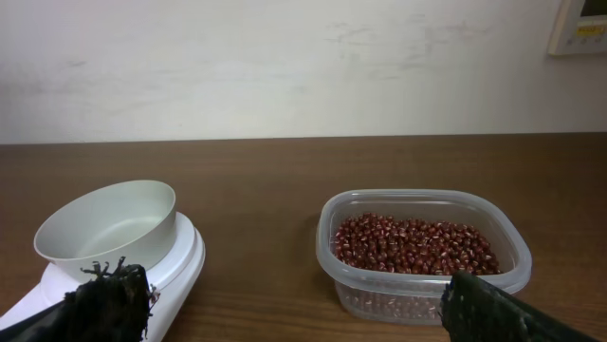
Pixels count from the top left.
I wonder if pixel x=466, y=142 is further away from the camera than pixel x=98, y=152. Format: JSON
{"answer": false}
Pixel x=50, y=93 is it farther from camera than pixel x=345, y=235? Format: JSON
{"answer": true}
Work out how far pixel x=276, y=311 is from the camera's viewpoint. Report lengths in cm. Format: JSON
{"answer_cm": 28.4}
Identify whichever of pixel x=60, y=278 and pixel x=377, y=181 lies farther from the camera. Format: JSON
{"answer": "pixel x=377, y=181"}
For the log: distance between pixel x=276, y=311 and pixel x=98, y=152? Report lengths in cm. Format: JSON
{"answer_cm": 57.0}
